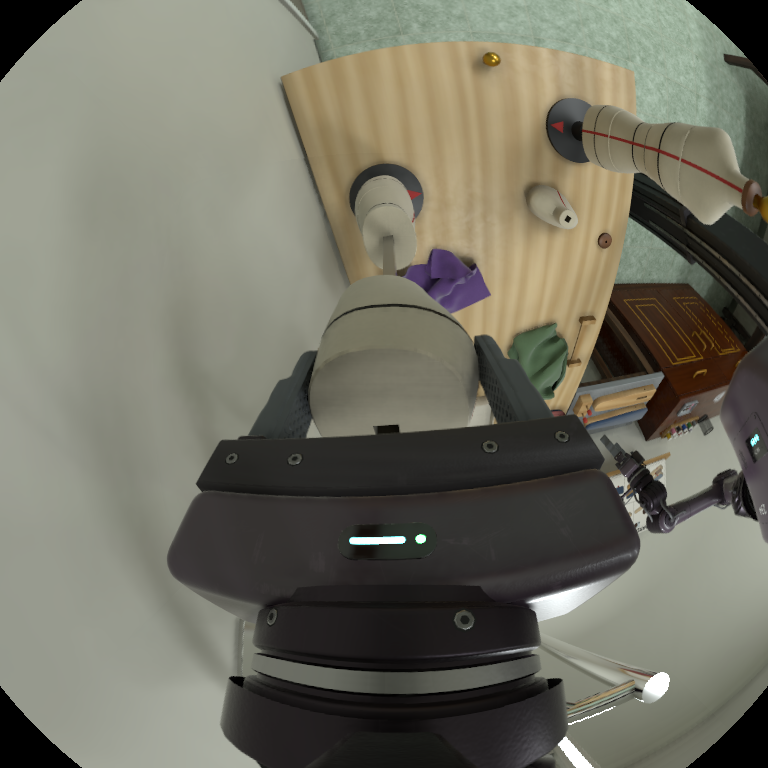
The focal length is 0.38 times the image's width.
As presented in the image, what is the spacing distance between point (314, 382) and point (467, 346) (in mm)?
70

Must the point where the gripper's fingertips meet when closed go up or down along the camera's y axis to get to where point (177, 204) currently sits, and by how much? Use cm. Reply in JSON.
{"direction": "up", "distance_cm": 12.1}

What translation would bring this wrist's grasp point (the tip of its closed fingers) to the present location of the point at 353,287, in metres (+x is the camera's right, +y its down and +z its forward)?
(-0.024, -0.039, -0.007)

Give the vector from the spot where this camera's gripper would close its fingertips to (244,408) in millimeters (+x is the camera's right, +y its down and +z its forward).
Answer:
(-128, 36, 72)

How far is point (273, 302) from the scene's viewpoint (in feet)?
1.014

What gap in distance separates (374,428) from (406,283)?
3.12 inches

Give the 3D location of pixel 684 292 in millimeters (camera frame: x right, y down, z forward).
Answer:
(2091, -637, 1206)

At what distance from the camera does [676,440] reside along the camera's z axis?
3.400ft

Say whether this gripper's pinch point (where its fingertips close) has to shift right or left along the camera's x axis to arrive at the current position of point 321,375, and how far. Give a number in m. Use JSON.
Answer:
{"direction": "left", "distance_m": 0.032}

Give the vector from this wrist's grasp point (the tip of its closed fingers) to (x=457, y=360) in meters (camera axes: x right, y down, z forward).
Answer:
(0.023, 0.005, -0.045)

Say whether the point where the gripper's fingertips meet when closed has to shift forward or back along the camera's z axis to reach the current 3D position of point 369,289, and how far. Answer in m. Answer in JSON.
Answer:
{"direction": "back", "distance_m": 0.019}

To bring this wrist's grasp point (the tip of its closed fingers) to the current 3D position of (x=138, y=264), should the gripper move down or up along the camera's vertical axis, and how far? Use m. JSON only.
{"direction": "up", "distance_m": 0.059}

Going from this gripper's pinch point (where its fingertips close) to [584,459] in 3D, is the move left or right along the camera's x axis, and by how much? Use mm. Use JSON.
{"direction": "right", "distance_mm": 42}

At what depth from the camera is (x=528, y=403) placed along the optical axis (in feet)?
0.325

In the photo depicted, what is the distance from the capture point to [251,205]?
0.264 meters

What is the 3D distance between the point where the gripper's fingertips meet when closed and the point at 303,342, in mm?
251

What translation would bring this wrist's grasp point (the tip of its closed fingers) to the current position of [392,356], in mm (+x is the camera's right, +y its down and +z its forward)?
(-4, 5, -56)

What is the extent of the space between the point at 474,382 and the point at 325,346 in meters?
0.070

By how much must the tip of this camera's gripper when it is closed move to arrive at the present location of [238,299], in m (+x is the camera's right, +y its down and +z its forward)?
(-0.141, -0.063, 0.078)

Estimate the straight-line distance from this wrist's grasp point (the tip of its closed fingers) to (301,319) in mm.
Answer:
262
